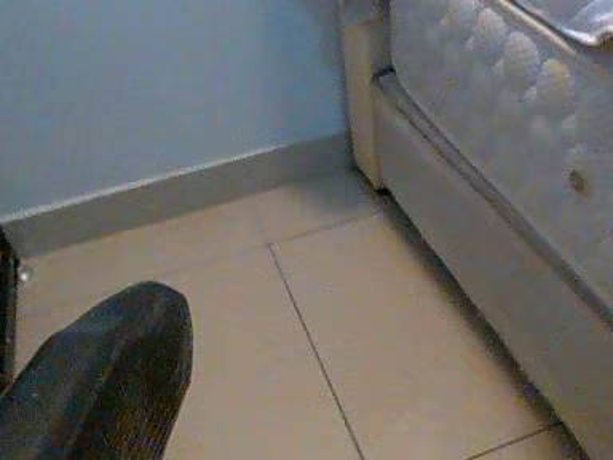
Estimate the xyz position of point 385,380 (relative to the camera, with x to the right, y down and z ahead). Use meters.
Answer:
(0.115, 0.216, 0.913)

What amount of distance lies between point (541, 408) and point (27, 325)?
33.26 inches

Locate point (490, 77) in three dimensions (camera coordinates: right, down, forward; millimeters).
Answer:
(209, -172, 720)

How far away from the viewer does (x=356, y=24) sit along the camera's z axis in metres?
1.040

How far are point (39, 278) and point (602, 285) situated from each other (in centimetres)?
100.4

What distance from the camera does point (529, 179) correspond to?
0.687 meters

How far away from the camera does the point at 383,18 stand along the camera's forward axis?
1009 millimetres

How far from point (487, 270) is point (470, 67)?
0.270 m

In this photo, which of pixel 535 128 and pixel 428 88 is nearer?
pixel 535 128

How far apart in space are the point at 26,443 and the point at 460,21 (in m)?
0.775

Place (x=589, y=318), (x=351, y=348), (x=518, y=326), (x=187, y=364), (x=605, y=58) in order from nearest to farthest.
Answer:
1. (x=187, y=364)
2. (x=605, y=58)
3. (x=589, y=318)
4. (x=518, y=326)
5. (x=351, y=348)

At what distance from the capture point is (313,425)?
0.883 metres

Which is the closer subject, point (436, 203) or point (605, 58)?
point (605, 58)

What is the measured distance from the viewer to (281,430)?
34.86 inches

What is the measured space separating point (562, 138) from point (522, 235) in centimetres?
15.9

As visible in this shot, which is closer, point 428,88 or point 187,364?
point 187,364

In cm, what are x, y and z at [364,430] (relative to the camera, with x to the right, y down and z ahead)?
(8.0, 27.1, 86.3)

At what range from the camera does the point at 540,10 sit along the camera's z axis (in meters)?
0.612

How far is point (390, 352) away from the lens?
0.951 metres

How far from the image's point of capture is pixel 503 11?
0.671m

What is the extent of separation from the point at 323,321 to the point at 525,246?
0.389m

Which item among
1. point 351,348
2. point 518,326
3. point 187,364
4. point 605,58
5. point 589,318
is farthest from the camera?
point 351,348

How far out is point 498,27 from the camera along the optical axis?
26.82 inches
